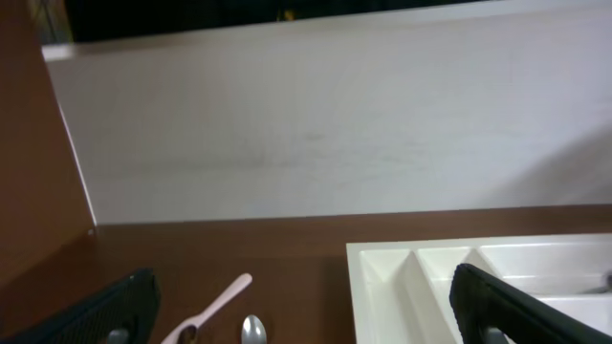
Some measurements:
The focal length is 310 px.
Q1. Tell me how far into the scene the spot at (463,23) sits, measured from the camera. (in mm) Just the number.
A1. 523

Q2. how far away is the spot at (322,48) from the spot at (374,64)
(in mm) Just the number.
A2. 97

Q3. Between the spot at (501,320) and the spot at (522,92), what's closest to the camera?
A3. spot at (501,320)

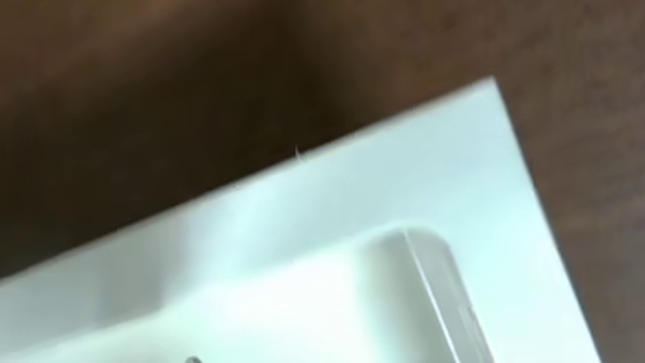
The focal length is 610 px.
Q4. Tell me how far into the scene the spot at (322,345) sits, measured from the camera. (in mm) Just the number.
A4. 178

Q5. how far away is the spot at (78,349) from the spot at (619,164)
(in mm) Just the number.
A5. 169

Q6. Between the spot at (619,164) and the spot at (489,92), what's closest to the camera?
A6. spot at (489,92)

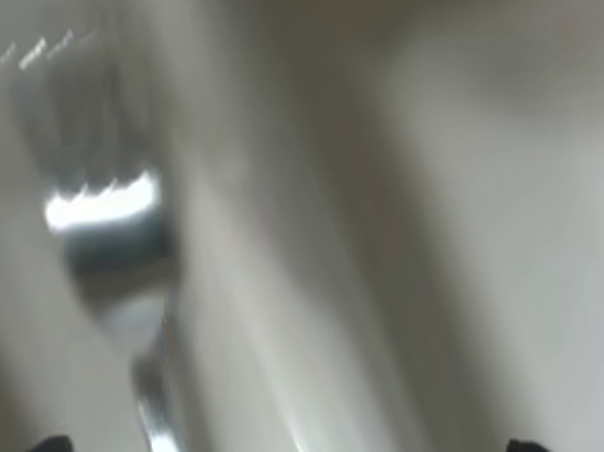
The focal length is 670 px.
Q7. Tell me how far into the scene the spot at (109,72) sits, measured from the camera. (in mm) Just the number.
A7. 152

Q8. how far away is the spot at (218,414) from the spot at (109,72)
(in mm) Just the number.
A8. 86

